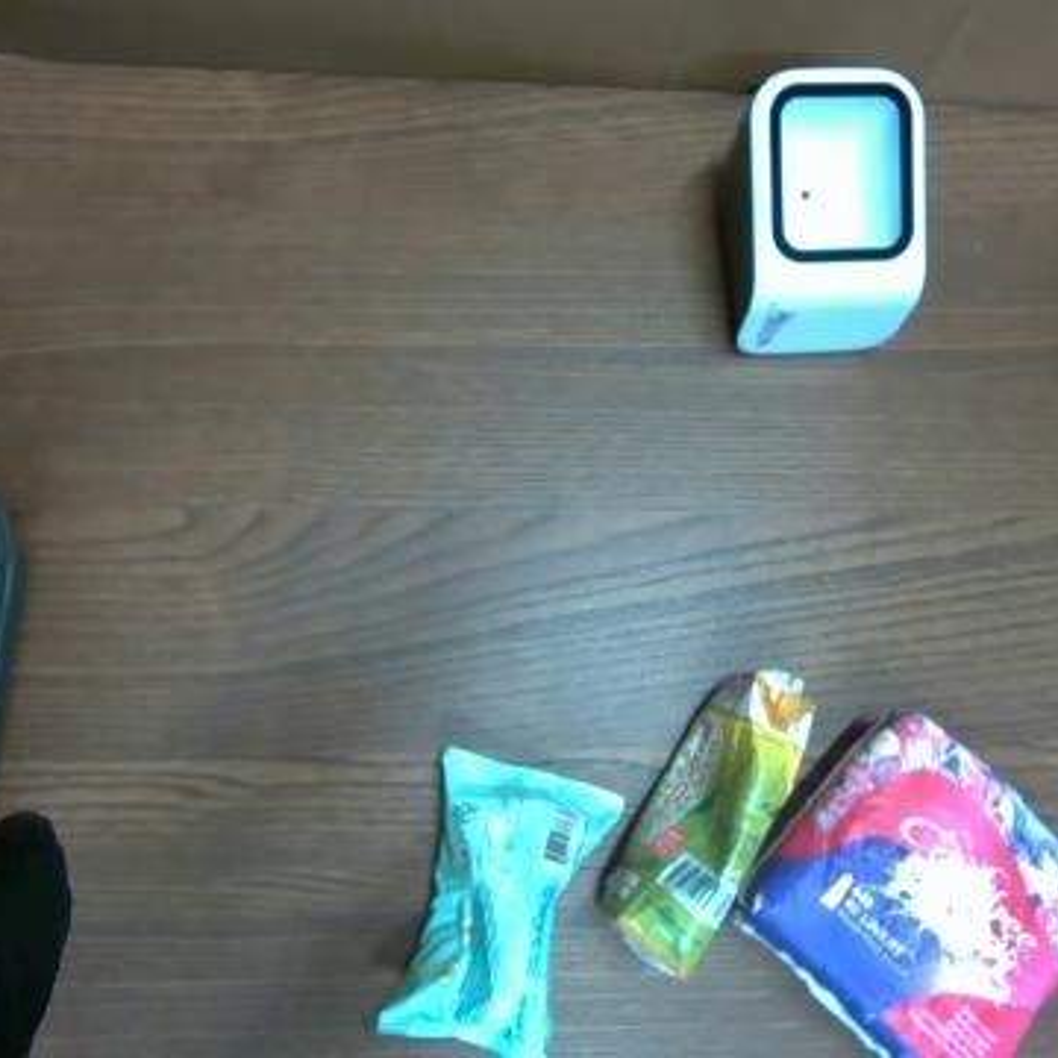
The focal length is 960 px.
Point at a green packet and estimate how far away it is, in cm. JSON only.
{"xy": [674, 883], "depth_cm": 40.5}
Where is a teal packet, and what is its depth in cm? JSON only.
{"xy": [530, 821], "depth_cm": 43.1}
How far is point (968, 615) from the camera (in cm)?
50.3
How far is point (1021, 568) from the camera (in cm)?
51.2
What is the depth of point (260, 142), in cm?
52.7
